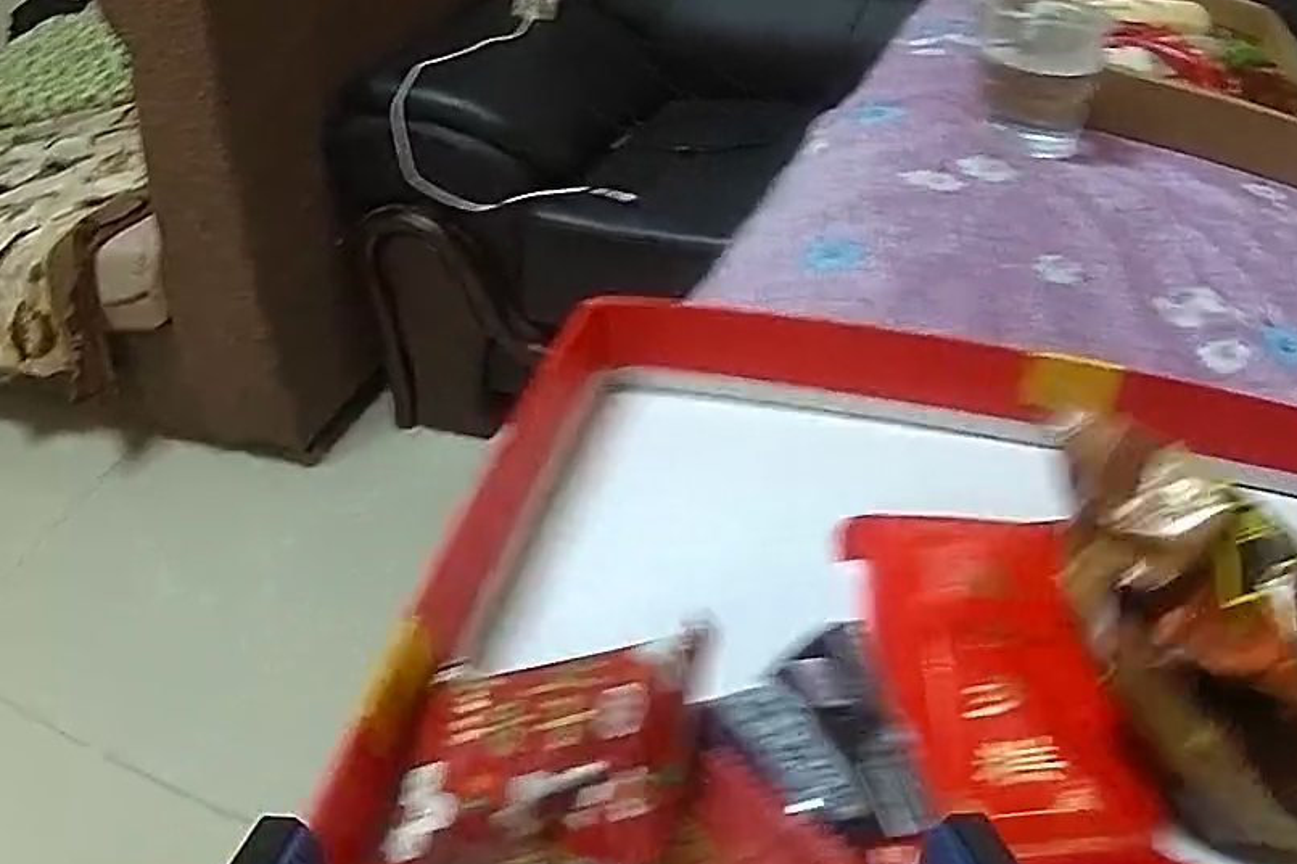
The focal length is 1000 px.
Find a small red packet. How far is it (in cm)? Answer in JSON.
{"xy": [549, 763], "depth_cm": 15.6}
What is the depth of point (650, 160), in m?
1.243
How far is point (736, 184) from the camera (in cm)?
118.2
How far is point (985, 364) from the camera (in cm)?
24.5
